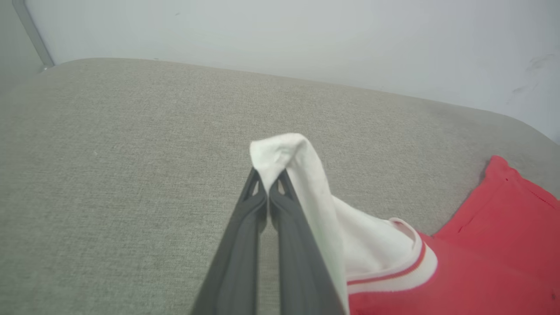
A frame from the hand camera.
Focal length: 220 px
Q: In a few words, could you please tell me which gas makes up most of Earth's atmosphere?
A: Nitrogen gas
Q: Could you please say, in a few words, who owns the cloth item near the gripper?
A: The photo can't show that.
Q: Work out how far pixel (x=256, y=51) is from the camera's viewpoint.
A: 55.4cm
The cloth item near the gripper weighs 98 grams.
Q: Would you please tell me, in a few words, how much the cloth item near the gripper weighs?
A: 98 grams
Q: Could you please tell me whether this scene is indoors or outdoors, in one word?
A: Indoors
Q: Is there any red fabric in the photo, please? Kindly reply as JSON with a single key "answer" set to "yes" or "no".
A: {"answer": "yes"}
